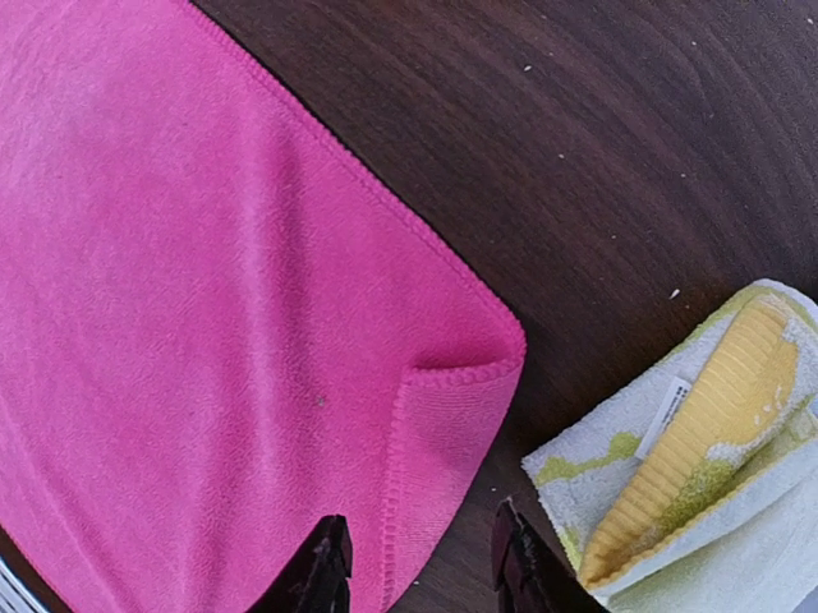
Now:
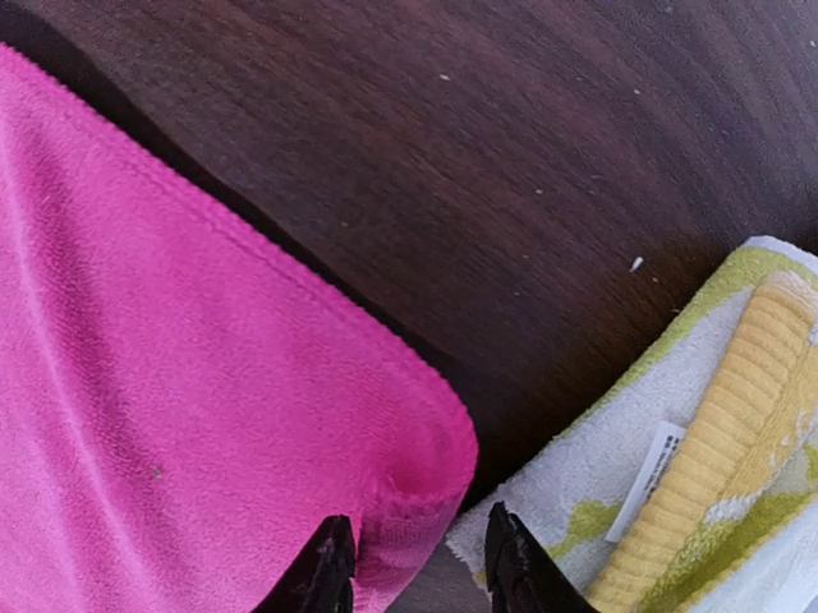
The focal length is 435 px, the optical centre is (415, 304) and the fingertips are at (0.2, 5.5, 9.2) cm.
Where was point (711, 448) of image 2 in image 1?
[710, 400]
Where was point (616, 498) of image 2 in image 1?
[643, 430]
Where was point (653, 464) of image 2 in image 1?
[668, 404]
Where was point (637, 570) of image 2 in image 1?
[656, 484]
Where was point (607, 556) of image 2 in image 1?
[636, 470]
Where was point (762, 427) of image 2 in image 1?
[747, 391]
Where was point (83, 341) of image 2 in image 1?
[293, 291]
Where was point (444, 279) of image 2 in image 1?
[549, 286]
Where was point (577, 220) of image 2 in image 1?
[636, 259]
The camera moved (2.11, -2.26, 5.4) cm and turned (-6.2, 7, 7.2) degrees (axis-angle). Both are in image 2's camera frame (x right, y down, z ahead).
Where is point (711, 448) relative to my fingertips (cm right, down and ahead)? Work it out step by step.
In image 1: (710, 400)
Lens distortion: too large to triangulate
Depth ~ 7.9 cm
Right of the camera ~ 6.7 cm
Down from the camera ~ 3.3 cm
Offset = (right, down, depth) - fingertips = (6.7, 3.3, 7.9) - (0.2, 5.5, 9.2) = (6.5, -2.2, -1.3) cm
Would closing now pinch that exact spot? no
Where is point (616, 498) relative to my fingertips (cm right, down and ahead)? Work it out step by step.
In image 1: (643, 430)
Lens distortion: large, but it mostly cancels out here
With the camera's turn undone = (643, 430) rotated by (6.2, -7, -7.2) degrees = (585, 351)
Shift in y = 351 - 498 = -147 px
Pixels from centre = 351 - 304 = 47 px
Depth = (focal length * move down - pixels from centre * move ahead) / shift = (435 * (-2.26) - 47 * 5.4) / (-147) = (-983.1 - 253.8) / (-147) = -1236.9 / (-147) = 8.4 cm
Right of the camera ~ 4.6 cm
Down from the camera ~ 4.4 cm
Offset = (right, down, depth) - fingertips = (4.6, 4.4, 8.4) - (0.2, 5.5, 9.2) = (4.4, -1.1, -0.8) cm
Would closing now pinch that exact spot? maybe
